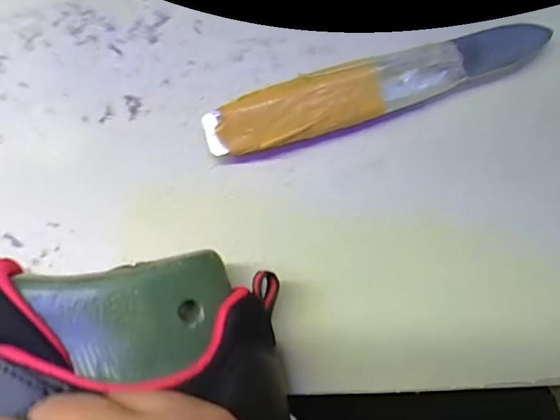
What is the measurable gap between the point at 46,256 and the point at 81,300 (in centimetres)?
7.5

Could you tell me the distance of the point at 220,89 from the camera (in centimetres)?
25.4

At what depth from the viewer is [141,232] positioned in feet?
0.798

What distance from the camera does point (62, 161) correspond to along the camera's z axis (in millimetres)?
249

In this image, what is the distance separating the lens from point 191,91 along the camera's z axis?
25.4cm

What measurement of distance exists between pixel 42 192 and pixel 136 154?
51 mm

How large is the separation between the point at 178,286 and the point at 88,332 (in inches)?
1.46

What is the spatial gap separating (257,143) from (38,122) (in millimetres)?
116

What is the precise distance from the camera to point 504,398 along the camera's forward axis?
13.79 inches

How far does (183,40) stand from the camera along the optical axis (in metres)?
0.256

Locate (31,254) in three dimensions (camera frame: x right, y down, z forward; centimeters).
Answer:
(-12.4, 2.2, 24.2)

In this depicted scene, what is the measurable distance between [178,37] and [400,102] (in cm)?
11.8

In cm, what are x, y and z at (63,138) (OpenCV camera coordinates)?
(-11.2, -3.7, 25.1)

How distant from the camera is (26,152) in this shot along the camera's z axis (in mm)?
250

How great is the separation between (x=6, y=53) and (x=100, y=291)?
15.5 cm

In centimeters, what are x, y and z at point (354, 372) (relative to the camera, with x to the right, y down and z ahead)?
(3.6, 8.0, 24.6)

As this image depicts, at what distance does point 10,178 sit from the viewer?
0.814 feet

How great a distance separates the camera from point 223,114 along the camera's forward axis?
233mm
